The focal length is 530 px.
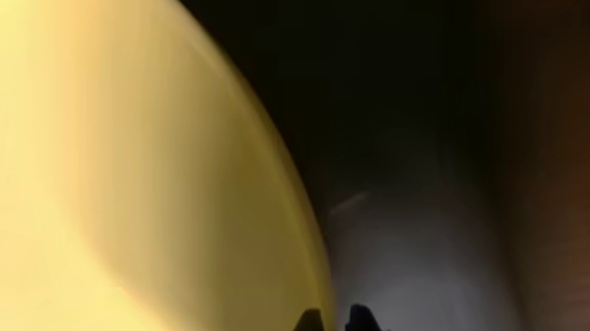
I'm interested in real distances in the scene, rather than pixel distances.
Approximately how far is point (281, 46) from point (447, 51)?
0.166 feet

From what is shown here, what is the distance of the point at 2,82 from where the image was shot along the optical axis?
0.507ft

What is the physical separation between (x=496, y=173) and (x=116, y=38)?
0.116m

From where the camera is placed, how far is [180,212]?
148 millimetres

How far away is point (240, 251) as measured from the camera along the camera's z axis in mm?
143

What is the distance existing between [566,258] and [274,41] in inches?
4.31

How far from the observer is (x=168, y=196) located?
14.9cm

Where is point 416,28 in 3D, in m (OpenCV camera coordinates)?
(0.037, -0.041, 0.157)

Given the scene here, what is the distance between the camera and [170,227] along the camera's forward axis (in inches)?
5.84

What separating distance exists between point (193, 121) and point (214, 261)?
3.9cm

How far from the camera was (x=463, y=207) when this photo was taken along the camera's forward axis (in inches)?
6.13

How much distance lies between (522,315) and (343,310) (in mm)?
54

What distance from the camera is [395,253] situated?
0.159 m

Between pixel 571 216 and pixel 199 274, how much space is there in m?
0.109

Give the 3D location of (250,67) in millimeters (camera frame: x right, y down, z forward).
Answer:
(-14, -30, 165)

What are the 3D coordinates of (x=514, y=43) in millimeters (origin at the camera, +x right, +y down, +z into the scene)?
(65, -36, 153)

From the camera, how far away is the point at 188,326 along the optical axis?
0.473 ft

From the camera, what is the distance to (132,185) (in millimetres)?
150
